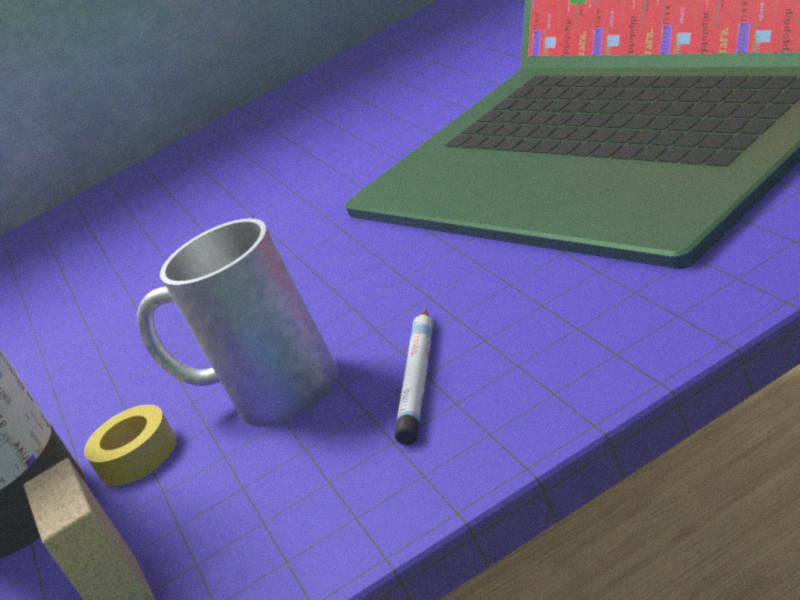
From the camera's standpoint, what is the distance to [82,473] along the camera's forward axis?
2.408ft

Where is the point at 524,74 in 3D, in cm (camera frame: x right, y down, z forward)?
(10.4, -18.8, 98.6)

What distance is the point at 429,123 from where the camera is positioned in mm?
1011

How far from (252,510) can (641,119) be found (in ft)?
1.282

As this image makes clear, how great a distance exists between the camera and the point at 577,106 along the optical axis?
0.884m

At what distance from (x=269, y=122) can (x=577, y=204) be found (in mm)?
510

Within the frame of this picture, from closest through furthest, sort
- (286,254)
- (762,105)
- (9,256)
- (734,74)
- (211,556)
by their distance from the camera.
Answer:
(211,556) → (762,105) → (734,74) → (286,254) → (9,256)

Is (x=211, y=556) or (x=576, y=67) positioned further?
(x=576, y=67)

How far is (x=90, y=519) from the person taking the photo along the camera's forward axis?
0.550m

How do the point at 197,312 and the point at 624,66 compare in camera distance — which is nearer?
the point at 197,312

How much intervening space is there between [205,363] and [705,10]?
0.435 meters

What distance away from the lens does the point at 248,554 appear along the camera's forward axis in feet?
1.972

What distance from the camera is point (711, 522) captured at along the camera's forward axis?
1479 mm

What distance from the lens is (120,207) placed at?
1.145 metres

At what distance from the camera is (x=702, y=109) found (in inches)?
31.38

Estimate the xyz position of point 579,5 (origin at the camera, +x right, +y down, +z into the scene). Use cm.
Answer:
(14.4, -23.5, 94.7)

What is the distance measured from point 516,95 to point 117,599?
21.32 inches

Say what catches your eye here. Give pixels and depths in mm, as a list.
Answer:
- laptop [615, 132]: 822 mm
